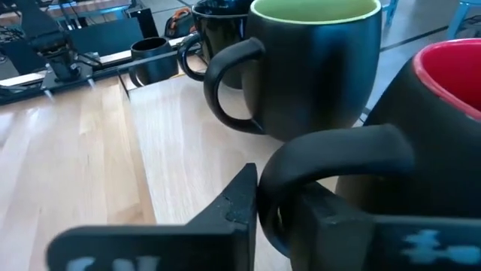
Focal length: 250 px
Q: Work out whether, in its camera frame, the gripper shifts up or down to point straight at the red mug at pixel (451,113).
A: up
Q: I'm aiming for the red mug at pixel (451,113): left or right from here?
A: right
